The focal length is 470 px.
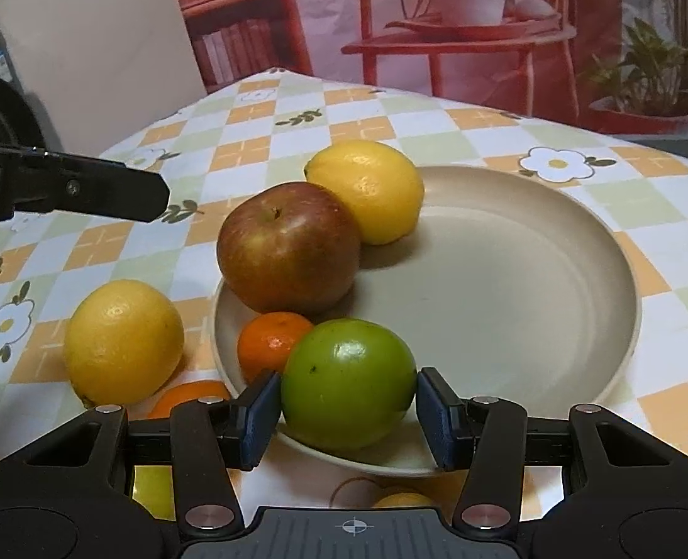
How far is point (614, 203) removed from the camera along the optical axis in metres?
0.27

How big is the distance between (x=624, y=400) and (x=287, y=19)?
807 mm

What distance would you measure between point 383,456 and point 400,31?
80.9 cm

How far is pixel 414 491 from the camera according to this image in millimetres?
158

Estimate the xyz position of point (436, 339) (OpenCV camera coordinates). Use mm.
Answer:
(42, 27, 207)

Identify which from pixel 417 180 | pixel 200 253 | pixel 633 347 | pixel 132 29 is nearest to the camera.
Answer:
pixel 633 347

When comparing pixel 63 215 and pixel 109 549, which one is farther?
pixel 63 215

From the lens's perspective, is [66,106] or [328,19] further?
[66,106]

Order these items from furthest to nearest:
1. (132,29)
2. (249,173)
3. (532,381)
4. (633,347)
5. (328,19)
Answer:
1. (132,29)
2. (328,19)
3. (249,173)
4. (532,381)
5. (633,347)

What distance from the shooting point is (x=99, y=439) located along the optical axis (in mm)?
76

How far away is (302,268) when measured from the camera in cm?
19.6

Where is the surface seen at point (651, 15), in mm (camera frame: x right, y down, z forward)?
(638, -545, 702)

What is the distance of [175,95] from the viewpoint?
112.4 centimetres

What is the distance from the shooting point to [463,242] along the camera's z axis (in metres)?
0.25

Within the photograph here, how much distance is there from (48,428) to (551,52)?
966 mm

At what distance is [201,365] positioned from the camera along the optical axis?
226 millimetres

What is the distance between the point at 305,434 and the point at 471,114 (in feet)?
1.17

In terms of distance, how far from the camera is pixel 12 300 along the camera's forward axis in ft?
0.99

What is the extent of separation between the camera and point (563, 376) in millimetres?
175

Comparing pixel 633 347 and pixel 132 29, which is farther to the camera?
pixel 132 29

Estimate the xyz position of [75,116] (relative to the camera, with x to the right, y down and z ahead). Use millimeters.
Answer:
(-775, -464, 1136)

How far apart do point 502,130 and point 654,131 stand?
2.632 feet

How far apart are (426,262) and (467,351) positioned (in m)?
0.06
